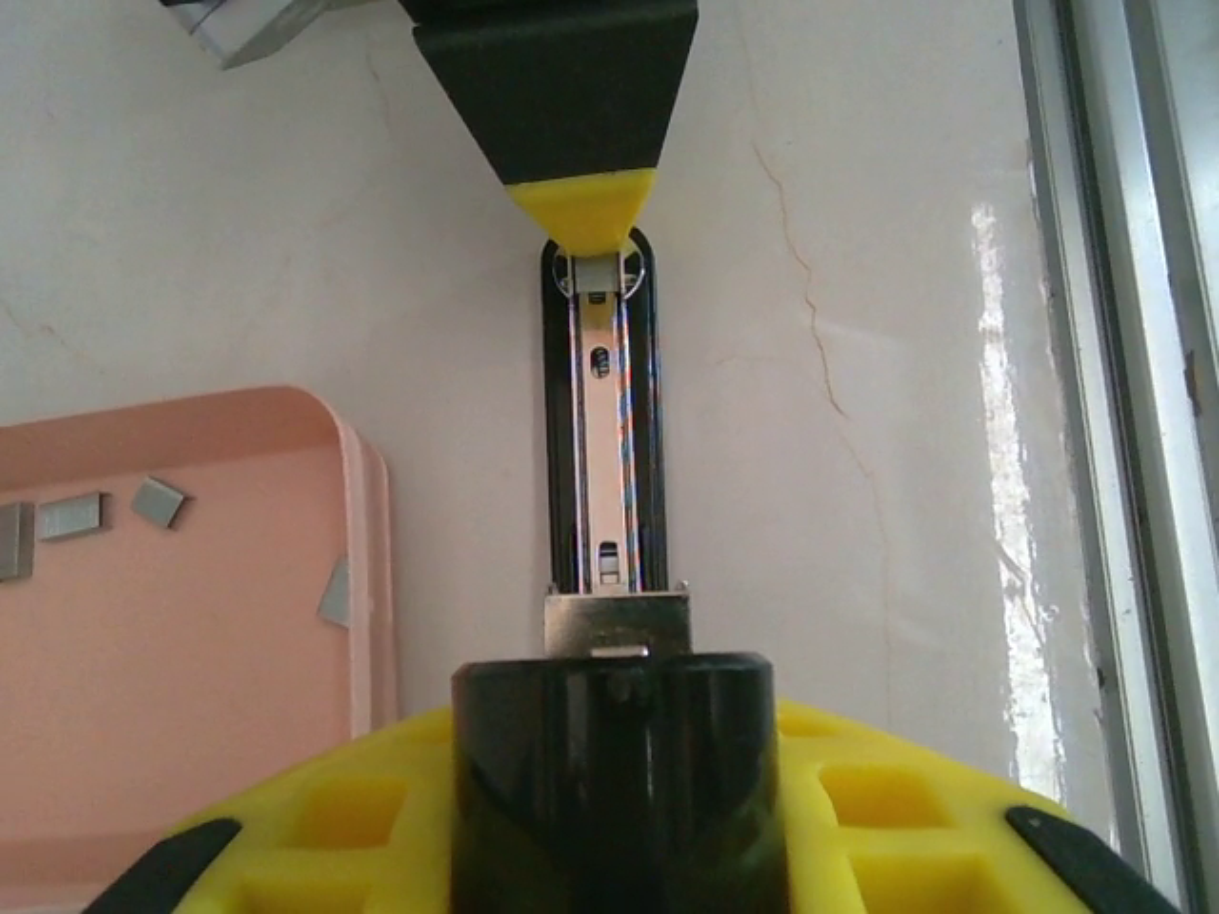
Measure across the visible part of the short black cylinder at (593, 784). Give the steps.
True size ≈ 2.9 cm
Edges: (456, 784), (778, 784)
Size in the image = 778 - 456 = 322 px
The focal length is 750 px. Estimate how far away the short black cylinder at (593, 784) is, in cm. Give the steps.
Depth = focal length · true size / size in the image = 750 · 2.9 / 322 = 6.8 cm
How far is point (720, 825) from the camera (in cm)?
6.7
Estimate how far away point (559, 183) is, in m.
0.176
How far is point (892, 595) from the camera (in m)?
0.213
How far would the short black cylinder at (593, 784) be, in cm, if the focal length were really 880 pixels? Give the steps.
Depth = focal length · true size / size in the image = 880 · 2.9 / 322 = 7.9 cm
